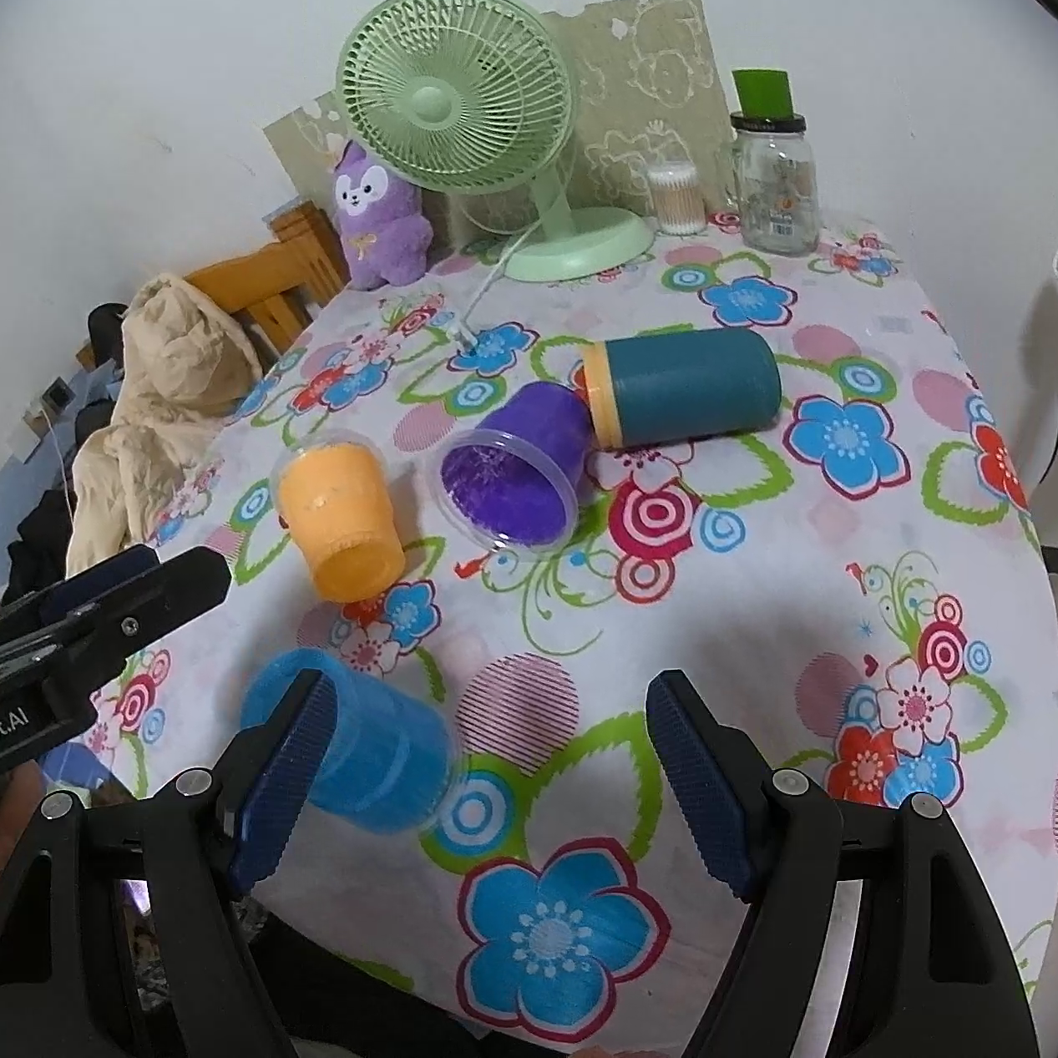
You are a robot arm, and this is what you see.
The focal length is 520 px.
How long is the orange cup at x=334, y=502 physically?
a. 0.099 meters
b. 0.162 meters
a
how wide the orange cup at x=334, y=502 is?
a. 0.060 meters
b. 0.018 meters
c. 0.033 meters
a
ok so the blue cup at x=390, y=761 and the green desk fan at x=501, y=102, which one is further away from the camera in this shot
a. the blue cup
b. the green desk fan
b
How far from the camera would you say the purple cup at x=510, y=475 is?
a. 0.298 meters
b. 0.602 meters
a
